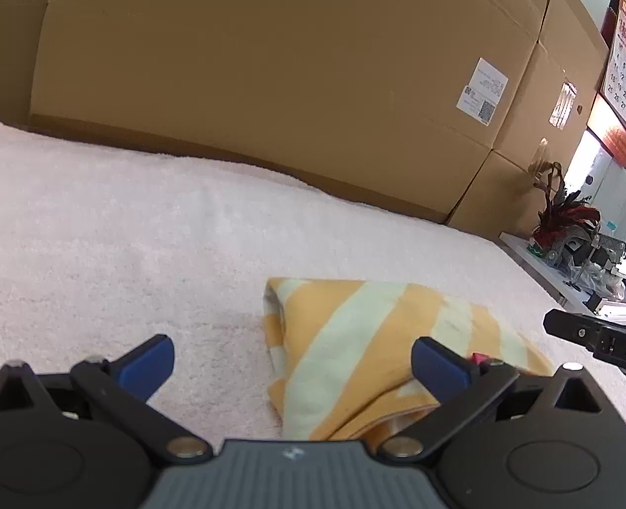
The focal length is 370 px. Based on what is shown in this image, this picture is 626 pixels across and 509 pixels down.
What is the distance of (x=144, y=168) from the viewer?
348mm

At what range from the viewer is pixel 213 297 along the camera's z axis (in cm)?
23.2

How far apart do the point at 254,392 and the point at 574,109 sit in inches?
31.41

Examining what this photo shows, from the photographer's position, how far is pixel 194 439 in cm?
6.3

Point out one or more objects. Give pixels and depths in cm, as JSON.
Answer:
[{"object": "folded orange-and-cream striped garment", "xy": [374, 340], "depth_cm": 16.3}, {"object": "pink towel", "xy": [86, 237], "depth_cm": 22.7}]

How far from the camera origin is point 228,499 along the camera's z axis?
0.047 m

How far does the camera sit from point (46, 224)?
21.6 cm

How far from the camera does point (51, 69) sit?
0.293m

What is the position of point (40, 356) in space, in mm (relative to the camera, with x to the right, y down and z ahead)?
(-131, 50, 138)

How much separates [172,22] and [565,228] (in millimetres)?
743

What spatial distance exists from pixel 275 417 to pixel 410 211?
0.478 m

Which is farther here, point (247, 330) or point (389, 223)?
point (389, 223)

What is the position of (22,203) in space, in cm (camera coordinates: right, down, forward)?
(-22.4, -3.9, 21.7)

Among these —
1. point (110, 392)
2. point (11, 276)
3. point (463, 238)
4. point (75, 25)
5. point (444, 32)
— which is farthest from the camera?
point (463, 238)

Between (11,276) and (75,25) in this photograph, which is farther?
(75,25)

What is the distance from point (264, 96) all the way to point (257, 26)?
0.287 feet

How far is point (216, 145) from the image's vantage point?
431 millimetres

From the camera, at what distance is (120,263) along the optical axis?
22.1 cm
